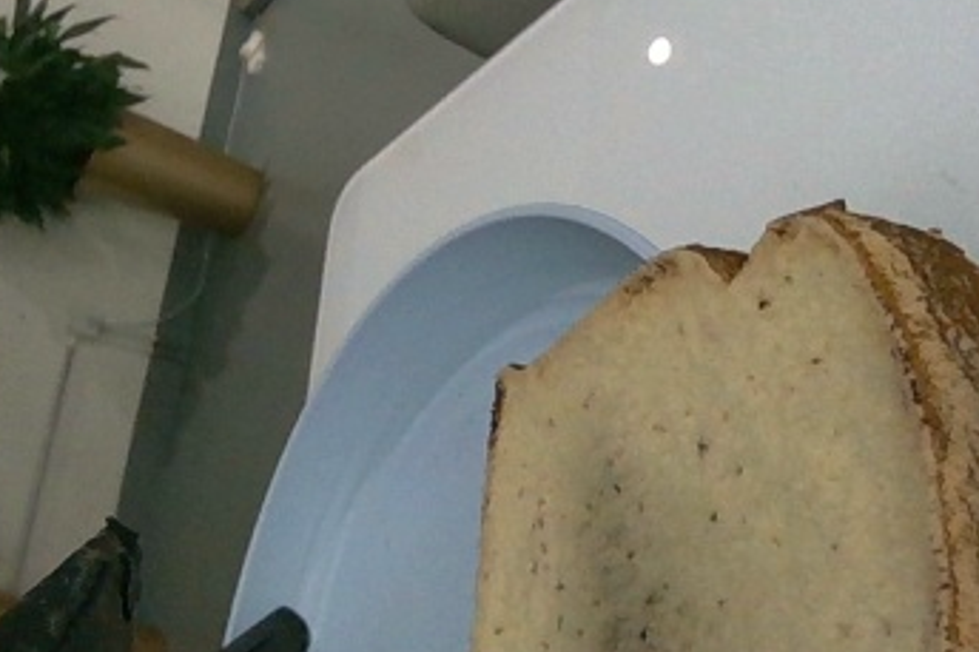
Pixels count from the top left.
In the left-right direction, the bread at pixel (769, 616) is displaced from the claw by 22 millimeters right.
